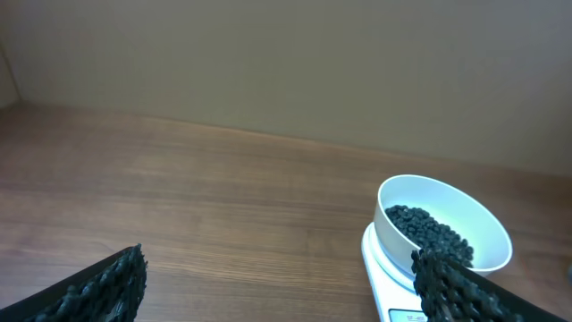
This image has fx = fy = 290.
**Question:** I'd like the distance from the camera to the spot at pixel (88, 102).
**Answer:** 63.1 cm.

**Question:** i need the depth for the bowl located at (465, 210)
**Answer:** 42.2 cm.

**Question:** Can you tell how much farther the camera is from the spot at pixel (551, 57) than from the spot at pixel (248, 276)?
**Answer:** 21.8 cm.

**Question:** What's the depth to the spot at pixel (363, 89)?
**Answer:** 62.3 cm.

**Question:** Measure the bowl located at (465, 210) to the spot at pixel (551, 57), straight line.
**Answer:** 43.2 cm.

**Question:** When you look at this photo, can you tell me which of the two, the spot at pixel (176, 224) or the spot at pixel (122, 68), is positioned farther away from the camera that took it?
**Answer:** The spot at pixel (122, 68).

